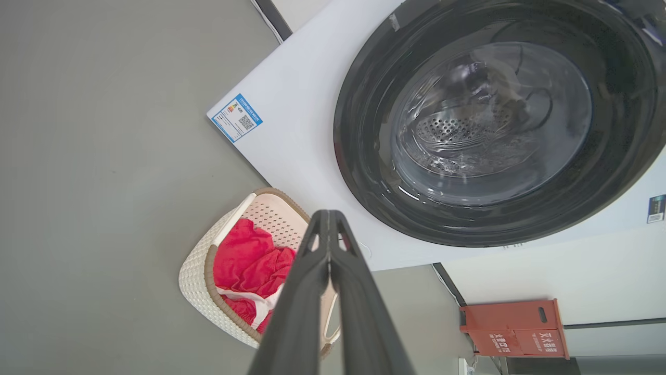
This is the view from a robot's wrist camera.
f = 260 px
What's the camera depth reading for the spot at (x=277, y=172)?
about 61.0 cm
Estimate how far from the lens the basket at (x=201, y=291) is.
about 36.8 cm
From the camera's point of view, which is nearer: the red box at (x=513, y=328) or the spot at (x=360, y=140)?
the spot at (x=360, y=140)
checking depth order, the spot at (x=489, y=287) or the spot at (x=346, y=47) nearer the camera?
the spot at (x=346, y=47)
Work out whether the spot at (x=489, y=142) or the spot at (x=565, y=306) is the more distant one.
the spot at (x=565, y=306)
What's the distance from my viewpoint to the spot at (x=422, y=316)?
about 116.0 cm
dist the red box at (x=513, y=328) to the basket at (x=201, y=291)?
about 179.2 cm
